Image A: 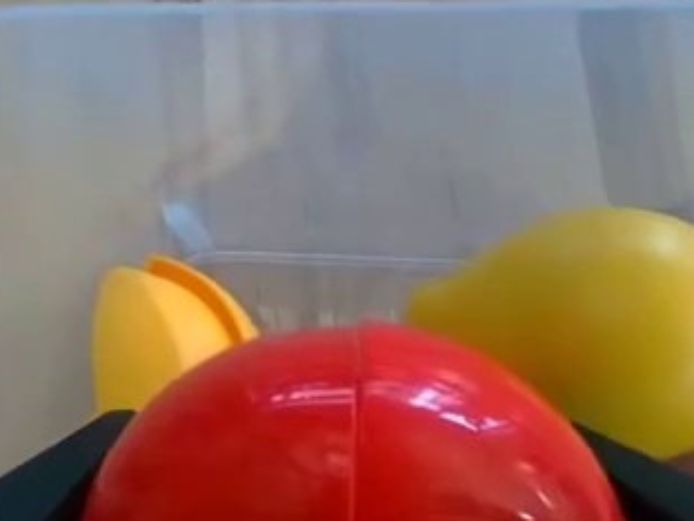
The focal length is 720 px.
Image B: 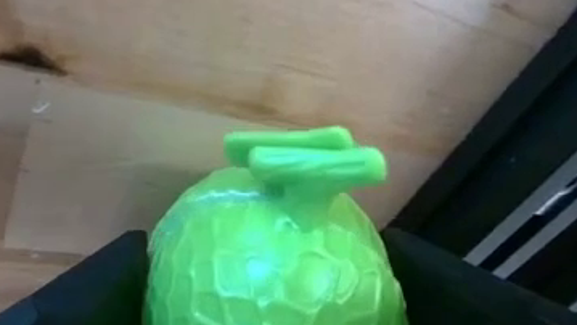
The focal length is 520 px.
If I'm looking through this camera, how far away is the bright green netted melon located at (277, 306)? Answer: I'd estimate 78 mm.
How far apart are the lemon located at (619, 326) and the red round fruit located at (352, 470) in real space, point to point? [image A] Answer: approx 68 mm
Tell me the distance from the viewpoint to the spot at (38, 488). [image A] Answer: Estimated at 73 mm.
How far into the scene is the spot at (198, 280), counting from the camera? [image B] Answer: The spot at (198, 280) sits about 80 mm away.
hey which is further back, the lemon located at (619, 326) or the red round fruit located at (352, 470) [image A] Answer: Probably the lemon.
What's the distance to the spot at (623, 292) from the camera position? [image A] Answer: Depth: 120 mm.
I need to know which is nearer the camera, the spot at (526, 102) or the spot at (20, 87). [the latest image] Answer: The spot at (20, 87) is the nearer one.
